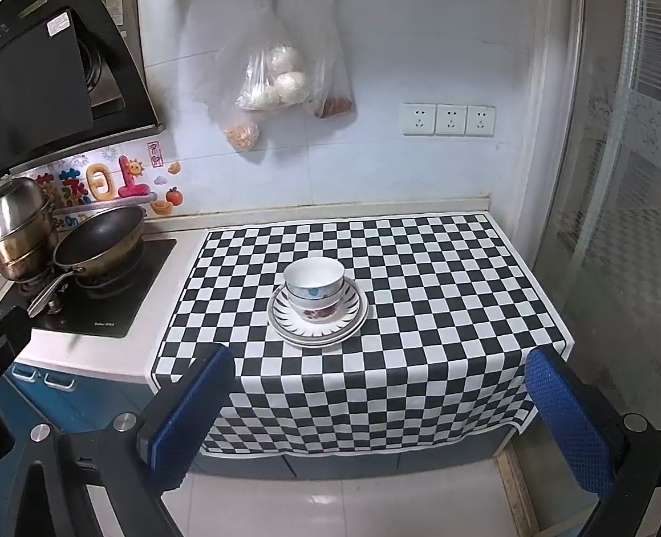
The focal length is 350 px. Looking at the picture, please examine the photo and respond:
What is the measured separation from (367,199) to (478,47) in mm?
514

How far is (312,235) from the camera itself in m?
0.933

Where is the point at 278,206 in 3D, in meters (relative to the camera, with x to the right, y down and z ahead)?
(-0.150, -0.175, 0.993)

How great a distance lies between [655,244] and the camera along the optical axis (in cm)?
42.7

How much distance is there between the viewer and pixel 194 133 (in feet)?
2.792

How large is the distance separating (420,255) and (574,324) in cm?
43.5

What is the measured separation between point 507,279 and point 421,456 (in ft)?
1.895

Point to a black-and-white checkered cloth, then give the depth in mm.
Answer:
(437, 315), 673 mm

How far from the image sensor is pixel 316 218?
0.998 m

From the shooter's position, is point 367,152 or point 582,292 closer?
point 582,292

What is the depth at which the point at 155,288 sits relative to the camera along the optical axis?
0.811m

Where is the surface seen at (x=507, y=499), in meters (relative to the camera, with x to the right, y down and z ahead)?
(0.572, 0.815, 0.914)

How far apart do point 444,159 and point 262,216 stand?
1.751 ft

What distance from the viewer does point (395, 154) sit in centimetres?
88.3

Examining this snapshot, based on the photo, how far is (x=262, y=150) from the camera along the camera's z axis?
88.3 centimetres

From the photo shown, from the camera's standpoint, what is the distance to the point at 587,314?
25.84 inches

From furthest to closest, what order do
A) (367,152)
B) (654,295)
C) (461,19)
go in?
(367,152), (461,19), (654,295)
